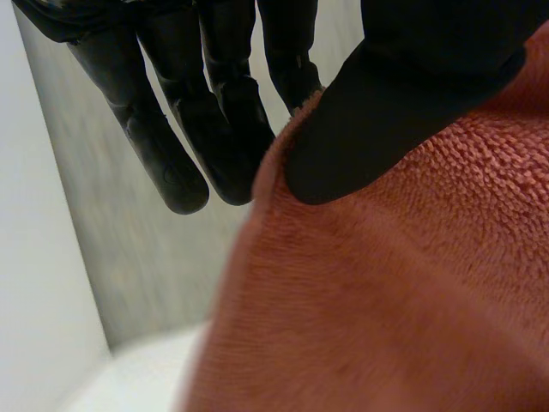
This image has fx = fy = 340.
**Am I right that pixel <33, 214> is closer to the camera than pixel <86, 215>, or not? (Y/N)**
Y

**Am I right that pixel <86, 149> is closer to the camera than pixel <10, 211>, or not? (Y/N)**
N

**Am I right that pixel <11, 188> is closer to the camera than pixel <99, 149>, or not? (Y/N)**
Y

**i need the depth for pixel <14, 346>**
roughly 42.6 centimetres

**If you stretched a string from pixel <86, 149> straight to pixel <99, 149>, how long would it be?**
roughly 2.3 centimetres

